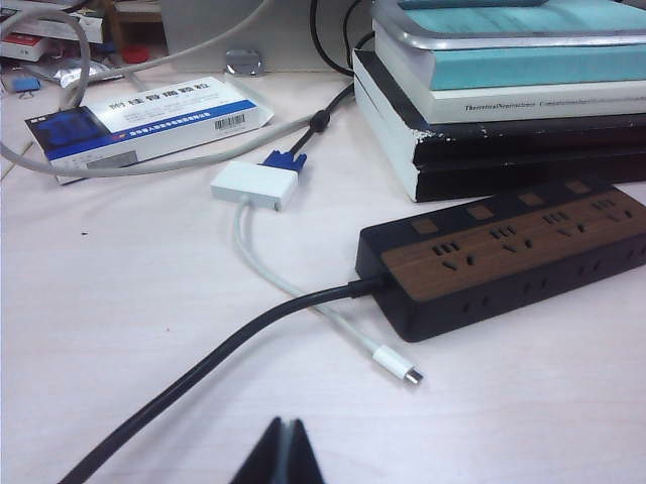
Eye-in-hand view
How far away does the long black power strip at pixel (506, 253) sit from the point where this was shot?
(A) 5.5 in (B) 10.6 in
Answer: B
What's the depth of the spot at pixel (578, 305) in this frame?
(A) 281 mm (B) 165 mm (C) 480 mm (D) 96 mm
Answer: A
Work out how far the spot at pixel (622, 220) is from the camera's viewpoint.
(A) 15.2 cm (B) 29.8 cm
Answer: B
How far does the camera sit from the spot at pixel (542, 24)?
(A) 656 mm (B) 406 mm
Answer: B
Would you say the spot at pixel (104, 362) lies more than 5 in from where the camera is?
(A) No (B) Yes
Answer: B
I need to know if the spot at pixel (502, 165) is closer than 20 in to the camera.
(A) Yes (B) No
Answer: A
